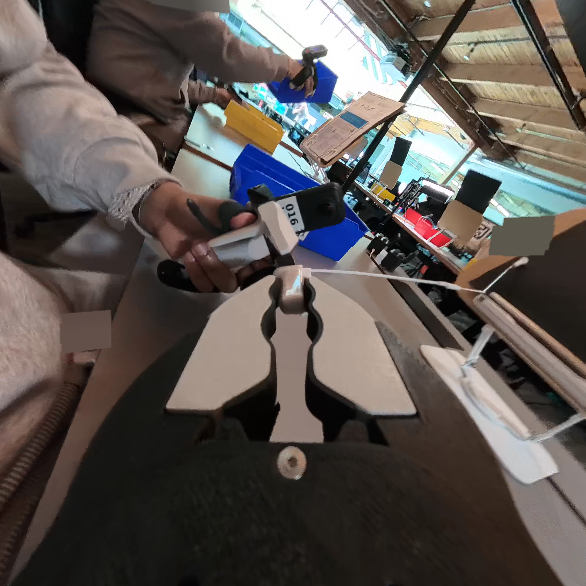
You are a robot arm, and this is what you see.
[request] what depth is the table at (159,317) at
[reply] 23.8cm.
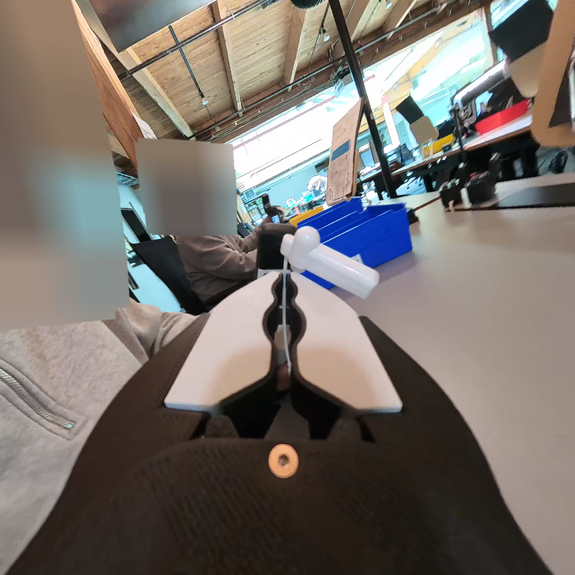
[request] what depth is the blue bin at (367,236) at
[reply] 52.0cm.
